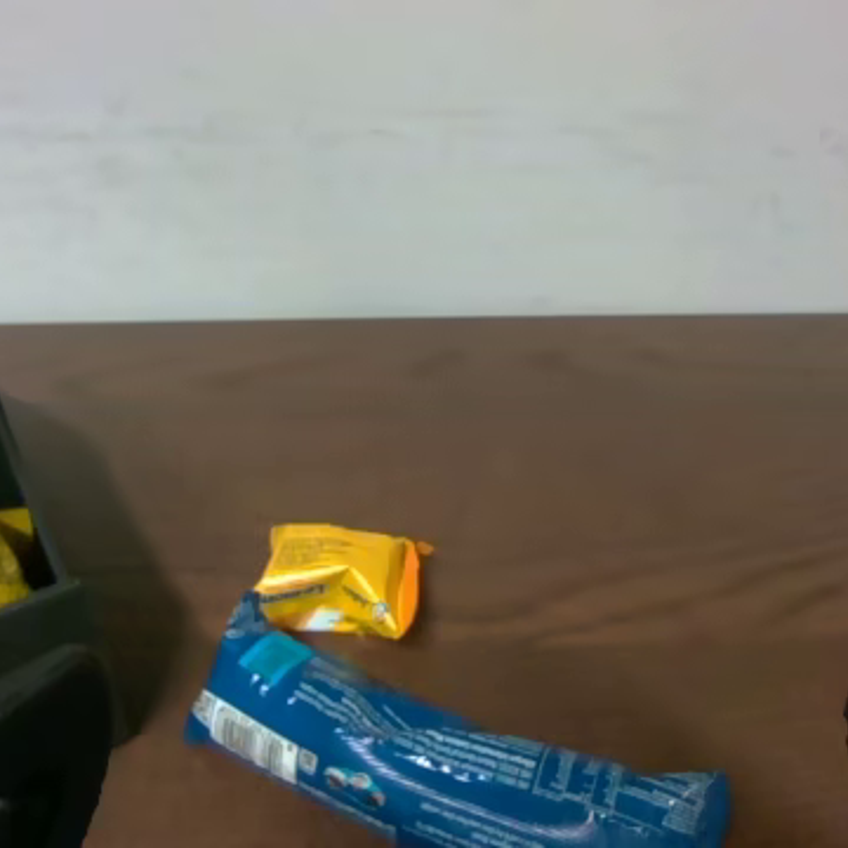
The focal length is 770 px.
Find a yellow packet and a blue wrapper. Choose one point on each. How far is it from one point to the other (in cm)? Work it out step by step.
Yellow packet: at (335, 587), depth ≈ 31.1 cm
Blue wrapper: at (446, 785), depth ≈ 22.5 cm
Difference in the image plane ≈ 6.2 cm
Depth difference = 31.1 - 22.5 = 8.6 cm
Straight-line distance = sqrt(difference in the image plane^2 + depth difference^2) = sqrt(6.2^2 + 8.6^2) = 10.6 cm
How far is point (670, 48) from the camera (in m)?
0.53
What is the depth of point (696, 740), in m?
0.28
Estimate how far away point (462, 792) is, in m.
0.22
